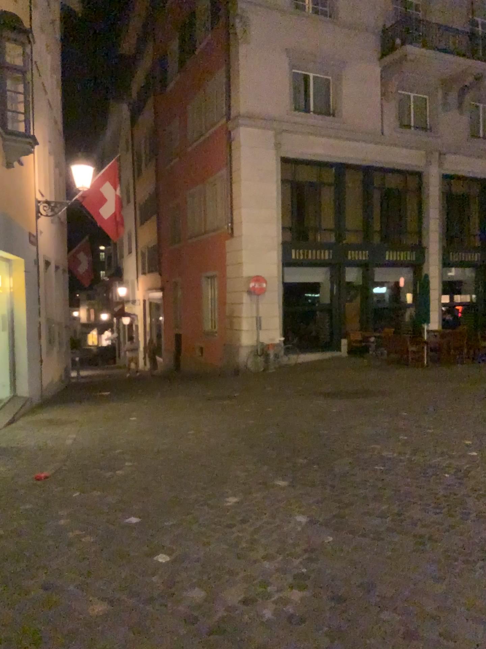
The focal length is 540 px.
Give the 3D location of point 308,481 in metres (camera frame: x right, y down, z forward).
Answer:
(0.57, 1.39, 4.59)

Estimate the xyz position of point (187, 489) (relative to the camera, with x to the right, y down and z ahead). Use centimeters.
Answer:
(-45, 142, 448)

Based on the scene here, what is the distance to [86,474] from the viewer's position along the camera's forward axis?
16.1ft

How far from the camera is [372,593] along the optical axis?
2826 millimetres

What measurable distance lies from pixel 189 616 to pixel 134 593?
38 cm

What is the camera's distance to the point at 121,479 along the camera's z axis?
477cm

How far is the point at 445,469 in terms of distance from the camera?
189 inches

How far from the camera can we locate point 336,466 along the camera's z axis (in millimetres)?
4973

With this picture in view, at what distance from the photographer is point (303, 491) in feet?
14.3

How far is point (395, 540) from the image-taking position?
11.2ft

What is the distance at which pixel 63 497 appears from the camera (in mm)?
4340

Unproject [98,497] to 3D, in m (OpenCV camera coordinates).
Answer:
(-1.14, 1.43, 4.32)

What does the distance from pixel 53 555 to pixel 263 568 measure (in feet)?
4.29

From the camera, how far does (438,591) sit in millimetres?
2828
